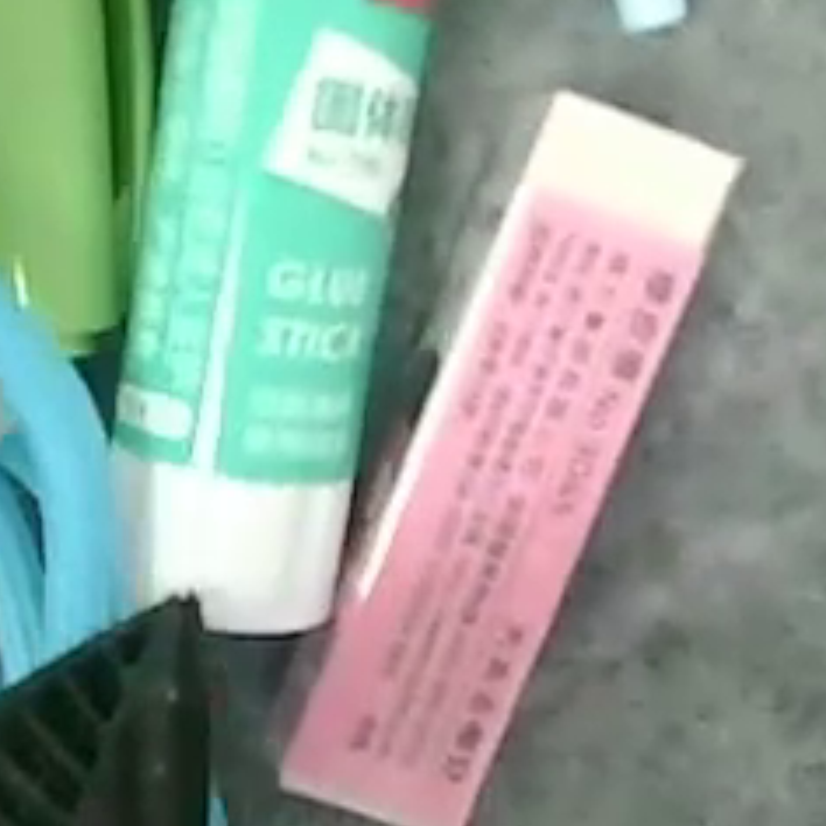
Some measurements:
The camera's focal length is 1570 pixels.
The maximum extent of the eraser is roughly 63 mm.
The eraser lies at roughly 132 mm from the camera.
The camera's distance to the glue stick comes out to 121 mm.
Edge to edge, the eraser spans 17 mm.
